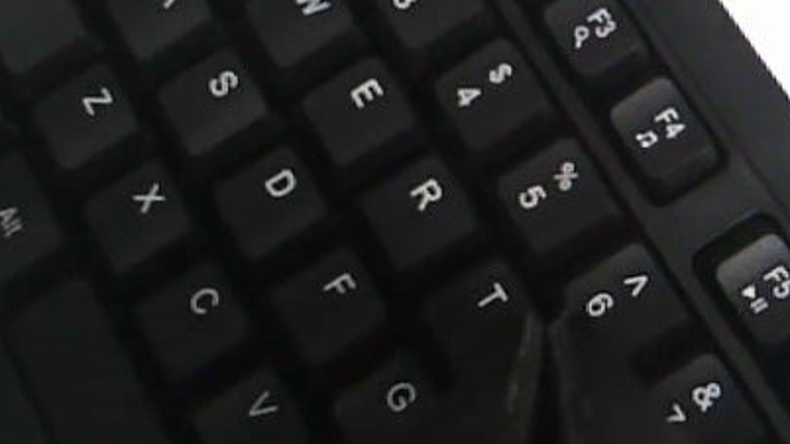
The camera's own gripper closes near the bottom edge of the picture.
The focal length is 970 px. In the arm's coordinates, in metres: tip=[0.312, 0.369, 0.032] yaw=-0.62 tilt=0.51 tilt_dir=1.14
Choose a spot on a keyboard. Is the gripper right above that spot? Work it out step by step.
Keyboard: pixel (317, 61)
Going straight down, the gripper lands at: (553, 420)
Offset right in the picture ≈ -0.038 m
Offset up in the picture ≈ 0.054 m
Picture right, in the arm's axes = (cos(yaw), sin(yaw)) = (cos(-0.62), sin(-0.62)) = (0.814, -0.581)
Picture up, in the arm's axes = (-sin(yaw), cos(yaw)) = (0.581, 0.814)
Move = offset right · picture right + offset up · picture up = -0.038 · (0.814, -0.581) + 0.054 · (0.581, 0.814) = (0.000, 0.066) m
Target = tip + move = (0.312, 0.369) + (0.000, 0.066) = (0.312, 0.435) m
Length of the move = √(0.000² + 0.066²) = 0.066 m
Lined up (within 0.02 m)? 0.066 ≥ 0.02, so no
